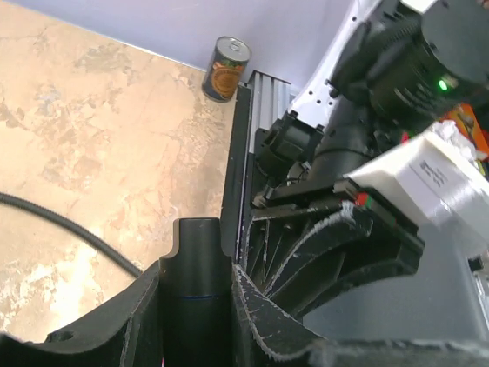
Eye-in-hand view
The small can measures sixty-four millimetres across.
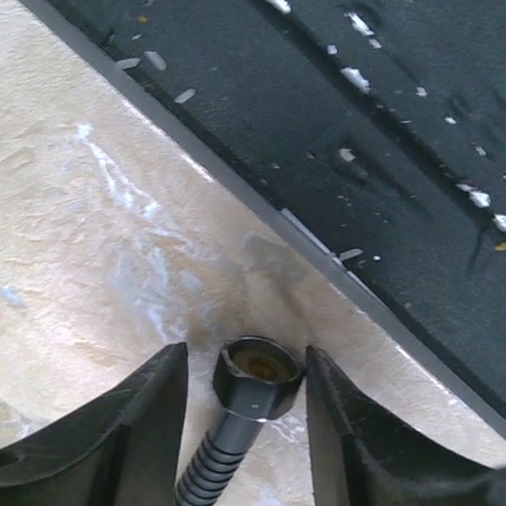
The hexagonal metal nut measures twenty-three millimetres across.
